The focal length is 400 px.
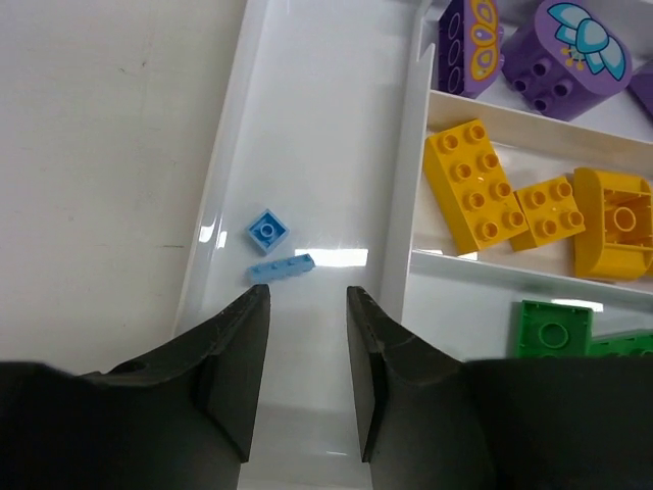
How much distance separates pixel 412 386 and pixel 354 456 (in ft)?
0.56

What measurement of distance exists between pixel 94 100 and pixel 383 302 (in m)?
0.18

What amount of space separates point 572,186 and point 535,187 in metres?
0.04

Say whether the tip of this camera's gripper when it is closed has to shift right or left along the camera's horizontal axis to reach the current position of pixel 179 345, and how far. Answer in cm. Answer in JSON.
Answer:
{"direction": "left", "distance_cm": 2.7}

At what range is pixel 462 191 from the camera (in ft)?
0.66

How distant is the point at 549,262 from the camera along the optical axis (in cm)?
22.3

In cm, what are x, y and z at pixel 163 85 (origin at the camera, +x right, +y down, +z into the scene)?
(-8.8, -8.8, 21.1)

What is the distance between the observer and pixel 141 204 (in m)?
0.20

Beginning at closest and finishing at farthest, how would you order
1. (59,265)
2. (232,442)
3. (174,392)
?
(174,392), (232,442), (59,265)

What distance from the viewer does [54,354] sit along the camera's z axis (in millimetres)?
186

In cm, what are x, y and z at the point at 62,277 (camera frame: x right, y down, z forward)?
(-12.9, 1.3, 19.1)

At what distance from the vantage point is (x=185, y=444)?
0.204 ft

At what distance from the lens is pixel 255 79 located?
8.51 inches

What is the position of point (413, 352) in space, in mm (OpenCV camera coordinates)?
(18, 22, 85)

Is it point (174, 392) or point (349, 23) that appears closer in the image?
point (174, 392)

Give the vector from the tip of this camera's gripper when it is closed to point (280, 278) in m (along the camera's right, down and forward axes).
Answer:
(-0.019, -0.002, 0.054)

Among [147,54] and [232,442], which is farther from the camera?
[147,54]

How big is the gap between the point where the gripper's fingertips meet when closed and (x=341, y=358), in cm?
6.6

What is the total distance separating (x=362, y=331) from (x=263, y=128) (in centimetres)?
14.7

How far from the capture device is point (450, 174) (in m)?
0.20

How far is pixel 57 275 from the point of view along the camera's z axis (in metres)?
0.19

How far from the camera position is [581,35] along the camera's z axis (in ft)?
0.69

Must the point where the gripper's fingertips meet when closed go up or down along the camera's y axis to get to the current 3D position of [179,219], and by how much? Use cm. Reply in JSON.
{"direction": "up", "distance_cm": 3.2}

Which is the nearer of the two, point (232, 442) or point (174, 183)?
point (232, 442)

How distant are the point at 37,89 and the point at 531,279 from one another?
0.882ft

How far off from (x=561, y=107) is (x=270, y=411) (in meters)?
0.23

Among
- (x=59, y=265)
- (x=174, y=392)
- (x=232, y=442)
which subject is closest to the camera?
(x=174, y=392)
